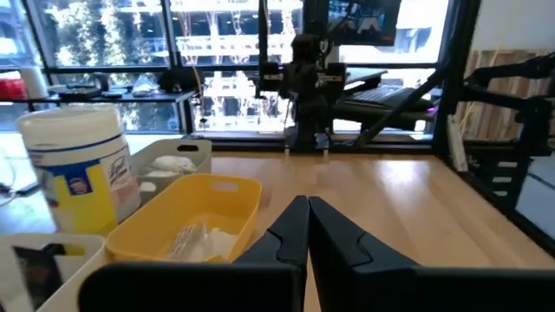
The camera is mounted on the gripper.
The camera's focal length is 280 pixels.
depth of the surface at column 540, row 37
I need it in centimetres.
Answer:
Approximately 290.2 centimetres.
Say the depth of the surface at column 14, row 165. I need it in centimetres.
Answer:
It's about 277.2 centimetres away.
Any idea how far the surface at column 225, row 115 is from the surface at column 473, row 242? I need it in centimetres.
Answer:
The distance is about 319.3 centimetres.
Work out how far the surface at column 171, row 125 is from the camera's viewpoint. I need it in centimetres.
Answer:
Close to 343.7 centimetres.
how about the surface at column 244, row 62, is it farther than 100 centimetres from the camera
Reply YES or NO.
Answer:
YES
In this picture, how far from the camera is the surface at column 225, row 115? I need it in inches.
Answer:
It's roughly 134.2 inches from the lens.
